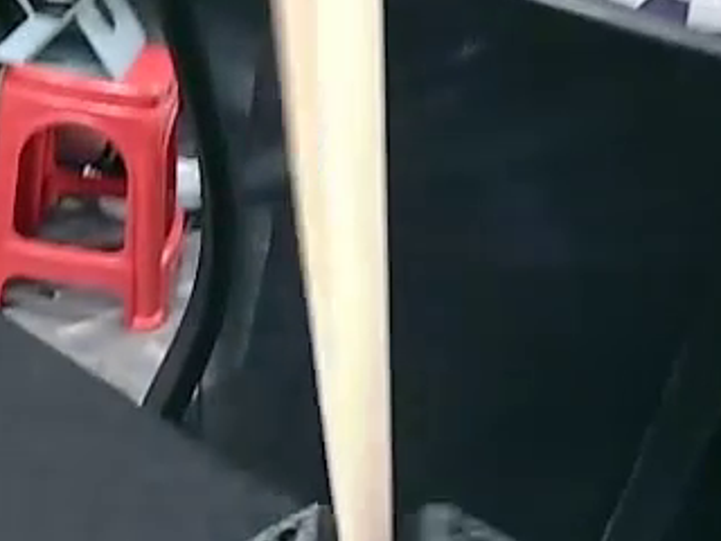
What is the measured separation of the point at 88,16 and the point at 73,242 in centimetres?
40.1

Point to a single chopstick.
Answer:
(332, 235)

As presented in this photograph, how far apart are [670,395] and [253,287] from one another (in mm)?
305

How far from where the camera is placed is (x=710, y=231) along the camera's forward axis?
19.96 inches

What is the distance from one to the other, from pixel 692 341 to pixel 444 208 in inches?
6.08

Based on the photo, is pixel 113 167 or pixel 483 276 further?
pixel 113 167

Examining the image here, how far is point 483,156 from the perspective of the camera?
524mm

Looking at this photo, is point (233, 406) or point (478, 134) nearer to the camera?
point (478, 134)

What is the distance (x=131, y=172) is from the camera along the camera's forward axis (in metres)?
1.771

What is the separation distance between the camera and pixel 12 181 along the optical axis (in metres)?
1.804

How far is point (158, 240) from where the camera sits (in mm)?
1828

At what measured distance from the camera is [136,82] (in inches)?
70.73

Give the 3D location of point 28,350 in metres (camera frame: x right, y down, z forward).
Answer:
(-0.154, 0.038, 0.483)

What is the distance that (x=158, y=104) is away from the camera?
1755 millimetres

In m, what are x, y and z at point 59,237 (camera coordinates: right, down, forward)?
(-0.557, -0.058, 1.946)

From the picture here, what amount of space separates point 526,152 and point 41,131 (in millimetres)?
1467

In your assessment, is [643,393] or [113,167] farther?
[113,167]

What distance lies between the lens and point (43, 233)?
1.945m
